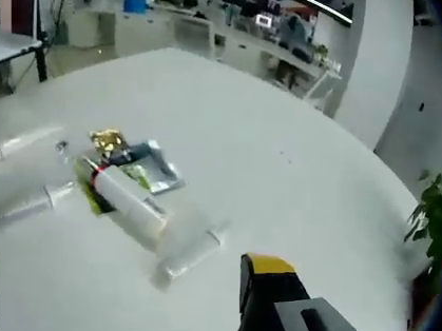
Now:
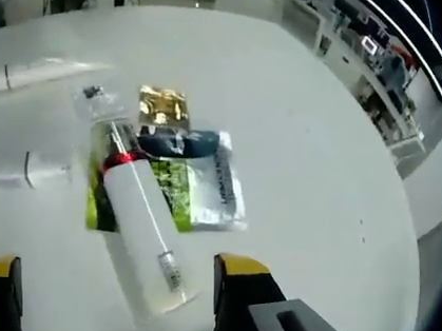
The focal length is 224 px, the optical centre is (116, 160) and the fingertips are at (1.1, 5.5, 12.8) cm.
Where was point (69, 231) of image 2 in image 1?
[86, 221]
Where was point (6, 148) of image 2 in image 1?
[22, 190]
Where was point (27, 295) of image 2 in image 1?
[77, 266]
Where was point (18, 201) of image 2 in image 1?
[46, 217]
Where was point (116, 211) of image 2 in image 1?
[109, 199]
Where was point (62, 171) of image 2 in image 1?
[68, 189]
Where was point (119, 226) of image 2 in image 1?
[115, 206]
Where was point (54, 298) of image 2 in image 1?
[94, 259]
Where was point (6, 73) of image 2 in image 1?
out of view
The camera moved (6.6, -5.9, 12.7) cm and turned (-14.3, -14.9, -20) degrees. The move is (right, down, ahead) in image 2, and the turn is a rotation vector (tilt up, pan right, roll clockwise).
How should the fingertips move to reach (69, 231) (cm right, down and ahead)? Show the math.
Match in image 1: (86, 221)
Lens distortion: small
Corrected for the turn = (86, 221) rotated by (14.3, 14.9, 20) degrees = (135, 161)
Shift in y = 161 − 231 = -70 px
Pixels from centre = 161 − 160 = 1 px
Depth = (focal length × move down − pixels from centre × move ahead) / shift = (224 × (-5.9) − 1 × 12.7) / (-70) = (-1321.6 − 12.7) / (-70) = -1334.3 / (-70) = 19.1 cm
Right of the camera ≈ -4.2 cm
Down from the camera ≈ 6.3 cm
From the fingertips = (right, down, depth) − fingertips = (-4.2, 6.3, 19.1) − (1.1, 5.5, 12.8) = (-5.3, 0.8, 6.3) cm
Between the fingers? no
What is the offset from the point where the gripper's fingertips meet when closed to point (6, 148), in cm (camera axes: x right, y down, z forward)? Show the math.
Match in image 1: (22, 190)
Lens distortion: large, but it has little effect on this depth
Corrected for the turn = (22, 190) rotated by (14.3, 14.9, 20) degrees = (89, 112)
Shift in x = 89 − 6 = 83 px
Pixels from centre = 89 − 116 = -27 px
Depth = (focal length × move right − pixels from centre × move ahead) / shift = (224 × 6.6 − (-27) × 12.7) / 83 = (1478.4 − (-342.9)) / 83 = 1821.3 / 83 = 21.9 cm
Right of the camera ≈ -11.7 cm
Down from the camera ≈ -1.4 cm
From the fingertips = (right, down, depth) − fingertips = (-11.7, -1.4, 21.9) − (1.1, 5.5, 12.8) = (-12.8, -6.9, 9.1) cm
Between the fingers? no
